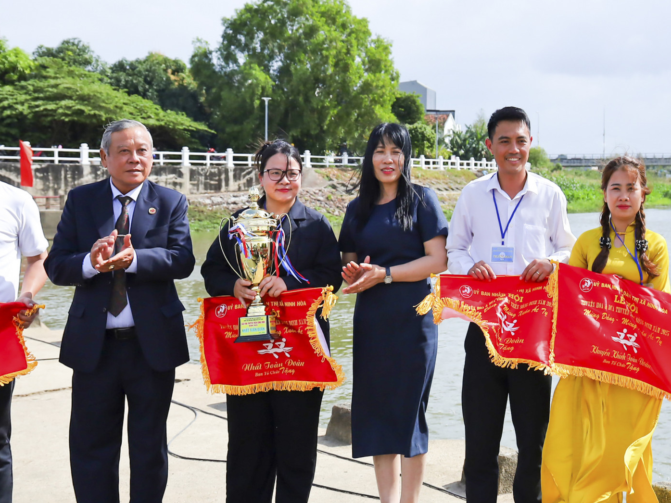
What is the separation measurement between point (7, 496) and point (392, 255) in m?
2.21

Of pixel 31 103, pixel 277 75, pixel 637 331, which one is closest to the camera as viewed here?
pixel 637 331

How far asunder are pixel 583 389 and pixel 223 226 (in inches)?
73.1

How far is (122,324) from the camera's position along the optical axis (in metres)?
3.54

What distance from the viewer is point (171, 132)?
41.5m

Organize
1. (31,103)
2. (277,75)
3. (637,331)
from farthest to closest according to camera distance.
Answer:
(277,75)
(31,103)
(637,331)

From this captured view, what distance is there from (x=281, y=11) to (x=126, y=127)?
42.7 meters

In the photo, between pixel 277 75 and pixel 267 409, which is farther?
pixel 277 75

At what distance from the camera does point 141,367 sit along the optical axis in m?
3.56

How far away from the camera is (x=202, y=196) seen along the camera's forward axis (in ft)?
112

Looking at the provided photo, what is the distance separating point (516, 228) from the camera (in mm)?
3677

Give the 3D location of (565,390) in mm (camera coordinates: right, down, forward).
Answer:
(1051, 634, 3508)

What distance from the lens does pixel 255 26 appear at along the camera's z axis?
44.1 meters

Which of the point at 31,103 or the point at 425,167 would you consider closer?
the point at 31,103

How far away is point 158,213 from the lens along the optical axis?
3.72 meters

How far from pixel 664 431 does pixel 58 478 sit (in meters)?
5.34

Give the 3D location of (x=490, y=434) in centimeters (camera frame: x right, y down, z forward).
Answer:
(74, 87, 363)

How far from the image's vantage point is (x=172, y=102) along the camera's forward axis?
4580 centimetres

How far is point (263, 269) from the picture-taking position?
3.63m

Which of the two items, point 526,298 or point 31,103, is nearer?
point 526,298

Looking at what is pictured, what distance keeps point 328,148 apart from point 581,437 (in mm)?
42304

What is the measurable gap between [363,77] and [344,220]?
41.5m

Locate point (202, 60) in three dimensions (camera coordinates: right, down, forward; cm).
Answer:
(-779, -1116, 4467)
